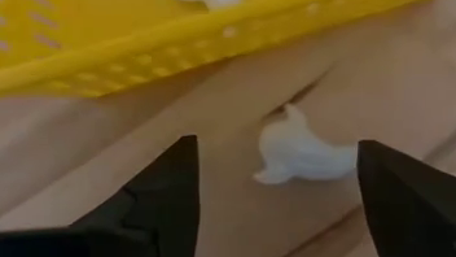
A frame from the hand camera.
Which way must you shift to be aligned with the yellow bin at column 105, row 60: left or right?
My answer: left.

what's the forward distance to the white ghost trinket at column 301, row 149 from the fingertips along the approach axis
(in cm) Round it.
2 cm in the pointing direction.

